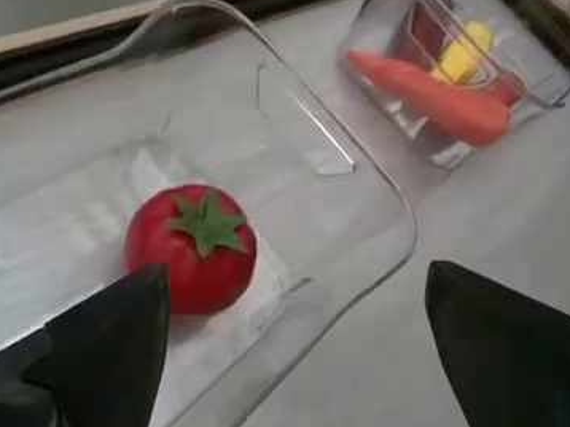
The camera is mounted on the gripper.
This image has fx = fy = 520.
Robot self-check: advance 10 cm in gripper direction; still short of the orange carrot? yes
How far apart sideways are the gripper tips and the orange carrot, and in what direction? My estimate is 14.2 cm right.
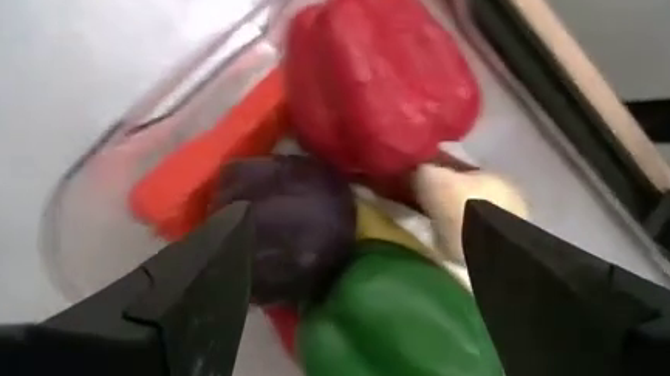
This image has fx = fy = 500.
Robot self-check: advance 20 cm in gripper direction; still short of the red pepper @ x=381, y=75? no
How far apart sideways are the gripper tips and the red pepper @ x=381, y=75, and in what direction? My estimate is 1.6 cm right.
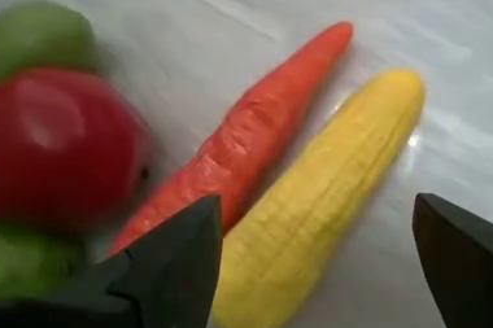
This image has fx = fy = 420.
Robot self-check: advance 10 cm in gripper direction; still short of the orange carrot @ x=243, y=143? no
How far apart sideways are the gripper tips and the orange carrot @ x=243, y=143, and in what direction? My estimate is 2.5 cm left.
